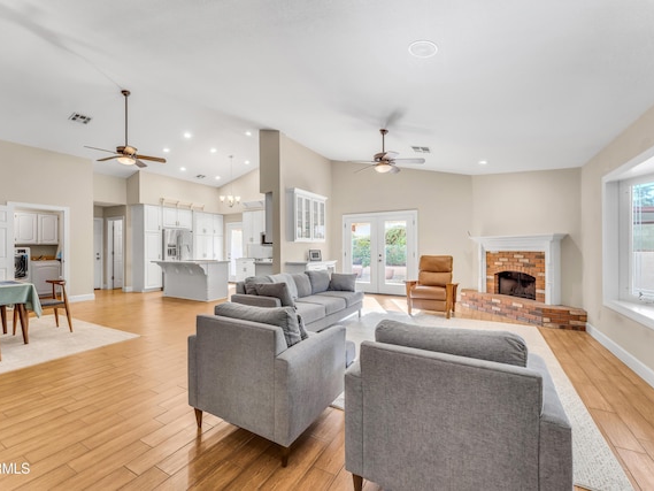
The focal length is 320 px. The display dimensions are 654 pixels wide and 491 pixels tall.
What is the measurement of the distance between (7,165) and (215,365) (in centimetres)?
702

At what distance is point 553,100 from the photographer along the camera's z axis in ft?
9.84

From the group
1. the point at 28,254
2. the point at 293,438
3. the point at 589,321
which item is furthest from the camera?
the point at 28,254

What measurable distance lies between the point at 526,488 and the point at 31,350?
489 centimetres

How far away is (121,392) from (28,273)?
6349 millimetres

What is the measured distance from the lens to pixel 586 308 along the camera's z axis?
4886 millimetres

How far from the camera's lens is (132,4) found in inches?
106

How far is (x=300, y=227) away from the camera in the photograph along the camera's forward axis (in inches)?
255

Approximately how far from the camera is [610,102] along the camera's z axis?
2932 mm

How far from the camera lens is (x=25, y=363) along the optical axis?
3.24 metres

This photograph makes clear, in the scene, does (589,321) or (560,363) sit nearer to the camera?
(560,363)

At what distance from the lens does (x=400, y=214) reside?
762 cm

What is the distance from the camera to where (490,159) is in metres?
5.36

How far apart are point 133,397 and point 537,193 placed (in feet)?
22.0

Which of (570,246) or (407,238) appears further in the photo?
(407,238)

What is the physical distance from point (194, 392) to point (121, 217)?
28.0ft

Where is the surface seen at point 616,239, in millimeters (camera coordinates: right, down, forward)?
(3434, -67, 3961)

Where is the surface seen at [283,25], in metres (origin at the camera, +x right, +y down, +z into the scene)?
(-0.37, -1.81, 2.63)

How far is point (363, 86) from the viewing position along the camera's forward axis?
11.2ft

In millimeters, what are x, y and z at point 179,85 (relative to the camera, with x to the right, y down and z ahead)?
(-2044, -2209, 4364)

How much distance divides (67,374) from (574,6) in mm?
4841

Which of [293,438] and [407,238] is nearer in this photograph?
[293,438]

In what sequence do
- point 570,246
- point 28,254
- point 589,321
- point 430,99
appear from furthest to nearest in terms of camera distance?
point 28,254 > point 570,246 > point 589,321 > point 430,99
